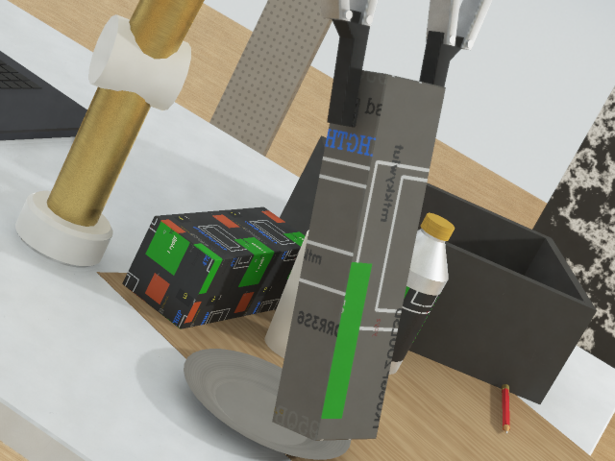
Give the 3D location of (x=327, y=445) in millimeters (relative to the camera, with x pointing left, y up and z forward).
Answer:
(-16, -174, 1138)

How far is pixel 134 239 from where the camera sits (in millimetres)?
1371

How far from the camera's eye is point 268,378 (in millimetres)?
1203

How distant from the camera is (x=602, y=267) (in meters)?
4.020

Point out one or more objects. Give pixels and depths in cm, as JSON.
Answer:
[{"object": "plate", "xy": [250, 400], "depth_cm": 116.3}]

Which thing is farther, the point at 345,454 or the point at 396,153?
the point at 345,454

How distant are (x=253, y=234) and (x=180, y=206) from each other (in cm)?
22.0

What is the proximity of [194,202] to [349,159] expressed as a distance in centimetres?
83.0

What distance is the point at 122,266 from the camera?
1.300m

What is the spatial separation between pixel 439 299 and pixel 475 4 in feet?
2.238

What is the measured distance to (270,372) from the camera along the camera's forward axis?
121.1cm

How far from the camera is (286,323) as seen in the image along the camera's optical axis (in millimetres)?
1273

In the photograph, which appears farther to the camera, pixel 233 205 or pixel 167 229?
pixel 233 205

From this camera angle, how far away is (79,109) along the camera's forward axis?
1613mm

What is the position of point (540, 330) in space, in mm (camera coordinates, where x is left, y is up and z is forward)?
(-241, -104, 1447)

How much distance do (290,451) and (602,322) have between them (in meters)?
3.077

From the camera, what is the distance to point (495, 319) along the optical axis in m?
1.438

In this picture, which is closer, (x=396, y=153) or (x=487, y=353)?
(x=396, y=153)
